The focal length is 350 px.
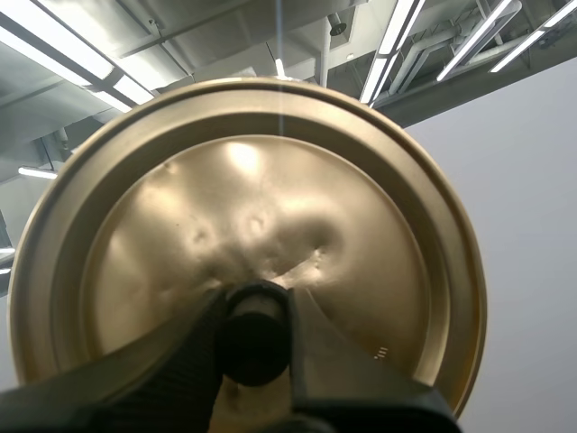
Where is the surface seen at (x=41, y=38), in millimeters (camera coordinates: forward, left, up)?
(959, 698, 486)

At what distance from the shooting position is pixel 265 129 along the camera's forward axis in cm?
15.3

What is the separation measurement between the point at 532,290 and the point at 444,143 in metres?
0.255

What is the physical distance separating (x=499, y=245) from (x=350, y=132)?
47.9 centimetres

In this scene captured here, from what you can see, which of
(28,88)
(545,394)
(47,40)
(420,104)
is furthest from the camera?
(420,104)

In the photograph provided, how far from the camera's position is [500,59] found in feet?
12.693

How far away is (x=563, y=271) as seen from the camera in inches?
19.89

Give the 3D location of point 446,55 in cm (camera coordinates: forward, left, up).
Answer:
(401.9, -176.0, 183.9)

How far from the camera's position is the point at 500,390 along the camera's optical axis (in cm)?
48.6

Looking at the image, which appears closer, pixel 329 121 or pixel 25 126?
pixel 329 121

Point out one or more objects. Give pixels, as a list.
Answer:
- gold lid (262,207)

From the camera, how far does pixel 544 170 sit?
54.0 cm

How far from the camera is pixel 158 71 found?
280.4 cm

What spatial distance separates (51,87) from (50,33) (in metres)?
2.062

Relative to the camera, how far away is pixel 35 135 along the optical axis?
3.052 metres

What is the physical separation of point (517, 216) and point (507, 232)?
2.9 centimetres

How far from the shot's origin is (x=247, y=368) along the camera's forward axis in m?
0.112

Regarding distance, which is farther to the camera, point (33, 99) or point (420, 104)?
point (420, 104)
